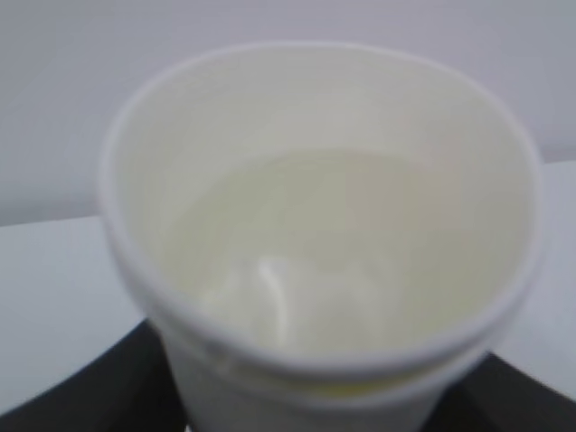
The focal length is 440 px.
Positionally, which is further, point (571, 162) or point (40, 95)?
point (571, 162)

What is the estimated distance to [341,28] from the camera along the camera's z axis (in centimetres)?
27.0

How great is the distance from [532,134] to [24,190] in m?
0.369

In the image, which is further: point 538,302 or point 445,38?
point 445,38

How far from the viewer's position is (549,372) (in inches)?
7.55

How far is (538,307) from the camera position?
0.223 m

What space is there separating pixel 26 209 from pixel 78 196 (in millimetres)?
37

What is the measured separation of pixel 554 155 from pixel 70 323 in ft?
1.169

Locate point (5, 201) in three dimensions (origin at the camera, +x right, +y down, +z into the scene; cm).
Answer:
(-19.7, -1.1, 31.3)

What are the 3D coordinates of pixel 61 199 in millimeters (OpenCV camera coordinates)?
(-161, -12, 318)

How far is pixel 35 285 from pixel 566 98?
368 mm

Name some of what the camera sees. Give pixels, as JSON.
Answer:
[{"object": "cup", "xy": [324, 233]}]

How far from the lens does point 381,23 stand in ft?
0.889

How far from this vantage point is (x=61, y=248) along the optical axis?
0.279 m

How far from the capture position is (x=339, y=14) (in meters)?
0.265

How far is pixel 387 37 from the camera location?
0.277m

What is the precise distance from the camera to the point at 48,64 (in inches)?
10.37

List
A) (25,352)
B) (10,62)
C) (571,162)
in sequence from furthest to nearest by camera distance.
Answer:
(571,162)
(10,62)
(25,352)
